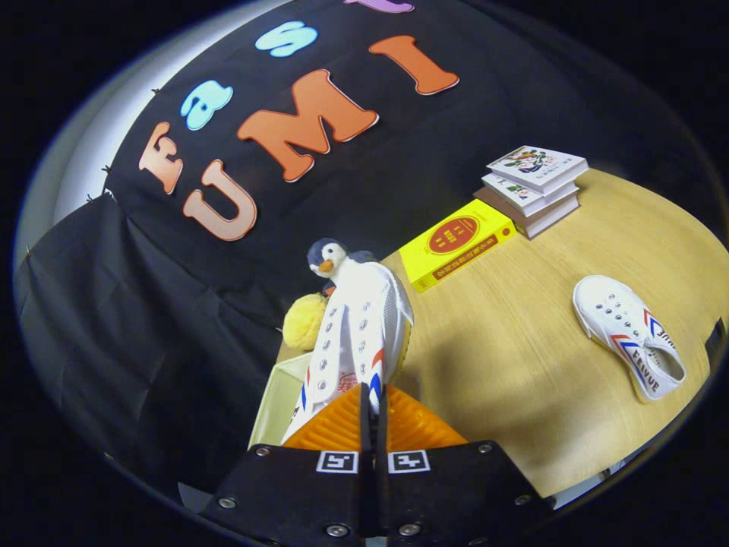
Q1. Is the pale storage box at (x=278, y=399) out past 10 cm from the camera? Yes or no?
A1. Yes

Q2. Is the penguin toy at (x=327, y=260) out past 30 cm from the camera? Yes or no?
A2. Yes

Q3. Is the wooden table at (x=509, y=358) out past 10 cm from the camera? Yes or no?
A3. Yes

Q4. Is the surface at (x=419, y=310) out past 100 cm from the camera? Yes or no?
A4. No

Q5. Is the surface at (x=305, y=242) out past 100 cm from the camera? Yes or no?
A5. No

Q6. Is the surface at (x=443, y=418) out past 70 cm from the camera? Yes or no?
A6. No

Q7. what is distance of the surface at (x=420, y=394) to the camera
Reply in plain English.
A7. About 33.9 cm from the camera.

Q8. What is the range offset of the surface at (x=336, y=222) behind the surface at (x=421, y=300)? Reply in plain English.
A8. The surface at (x=336, y=222) sits 27.3 cm further back.

